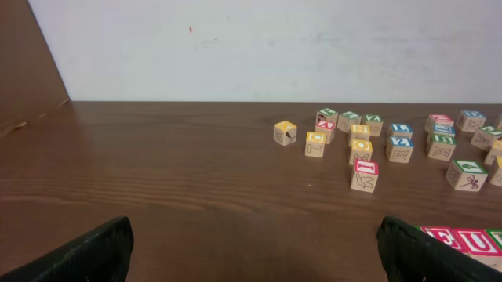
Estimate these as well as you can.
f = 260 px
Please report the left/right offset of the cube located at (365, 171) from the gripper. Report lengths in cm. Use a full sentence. The off-center distance of the cube located at (365, 171) from the gripper centerline is 14.8 centimetres to the right.
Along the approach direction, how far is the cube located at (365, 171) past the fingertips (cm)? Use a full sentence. The approach-axis offset between the TCP and the cube located at (365, 171) is 21.2 centimetres.
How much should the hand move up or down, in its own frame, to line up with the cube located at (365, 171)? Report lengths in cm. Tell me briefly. You'd move 11.1 centimetres down.
